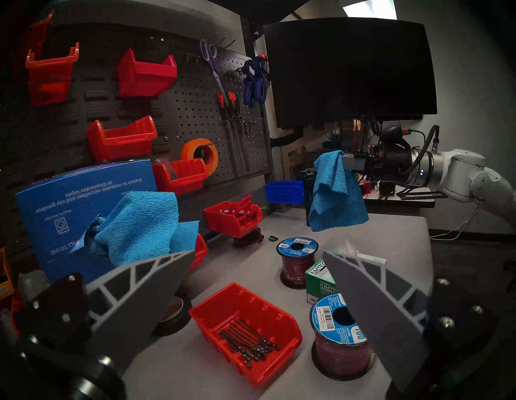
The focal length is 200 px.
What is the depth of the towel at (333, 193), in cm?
45.3
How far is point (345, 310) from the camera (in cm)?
26.6
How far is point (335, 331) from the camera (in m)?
0.228
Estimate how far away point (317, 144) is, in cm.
158.7
